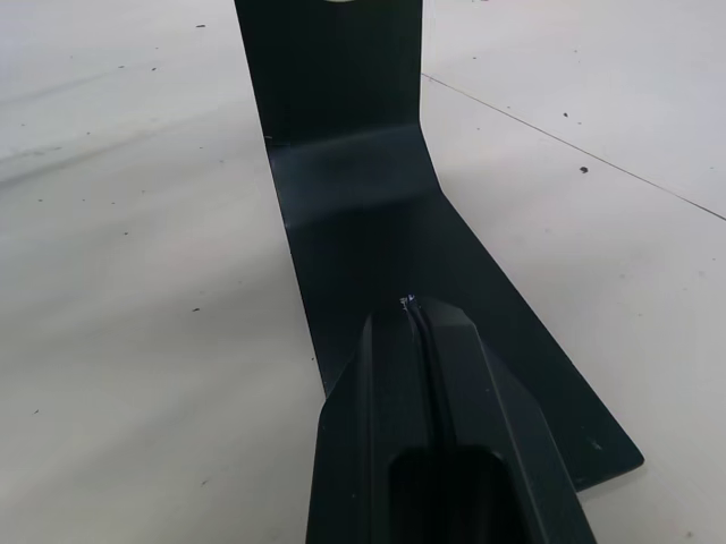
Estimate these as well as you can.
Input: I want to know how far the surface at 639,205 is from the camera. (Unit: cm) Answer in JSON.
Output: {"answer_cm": 14.0}
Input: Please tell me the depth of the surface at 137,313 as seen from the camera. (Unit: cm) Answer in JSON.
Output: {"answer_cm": 12.0}
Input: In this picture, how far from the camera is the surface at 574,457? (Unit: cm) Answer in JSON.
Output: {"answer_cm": 8.5}
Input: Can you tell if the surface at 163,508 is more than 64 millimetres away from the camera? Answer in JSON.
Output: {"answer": true}
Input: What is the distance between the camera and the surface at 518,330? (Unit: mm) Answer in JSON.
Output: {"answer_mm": 106}
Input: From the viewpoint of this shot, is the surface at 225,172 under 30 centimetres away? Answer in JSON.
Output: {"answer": true}
